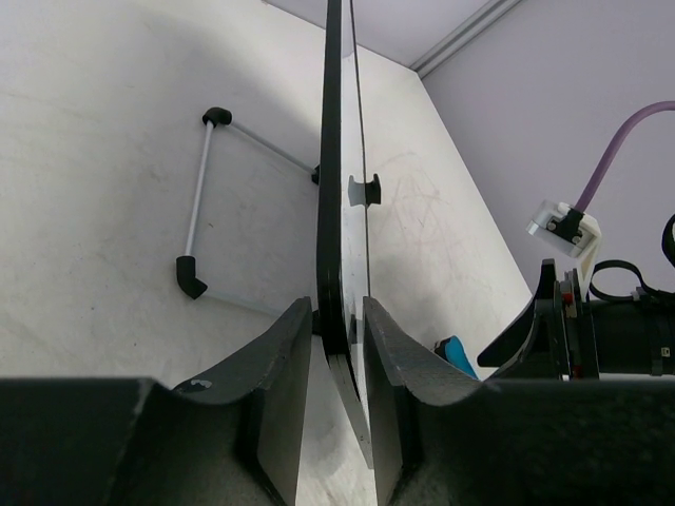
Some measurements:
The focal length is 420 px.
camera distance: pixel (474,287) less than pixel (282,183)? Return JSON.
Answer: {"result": false}
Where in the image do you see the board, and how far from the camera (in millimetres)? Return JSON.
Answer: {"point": [332, 158], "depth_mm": 118}
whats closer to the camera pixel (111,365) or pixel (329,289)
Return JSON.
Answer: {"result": "pixel (329,289)"}
